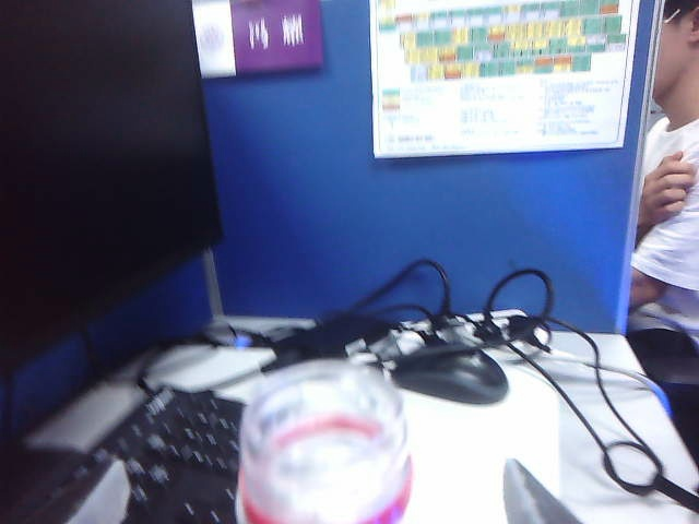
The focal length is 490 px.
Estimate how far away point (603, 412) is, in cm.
50.6
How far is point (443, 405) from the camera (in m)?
0.46
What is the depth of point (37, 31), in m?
0.28
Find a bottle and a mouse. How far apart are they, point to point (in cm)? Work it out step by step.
Bottle: at (326, 459), depth ~ 7.6 cm
Mouse: at (442, 371), depth ~ 46.6 cm
Gap in the image plane ~ 11.1 cm
Depth gap = 46.6 - 7.6 = 39.0 cm
Straight-line distance = sqrt(gap in the image plane**2 + depth gap**2) = sqrt(11.1**2 + 39.0**2) = 40.5 cm
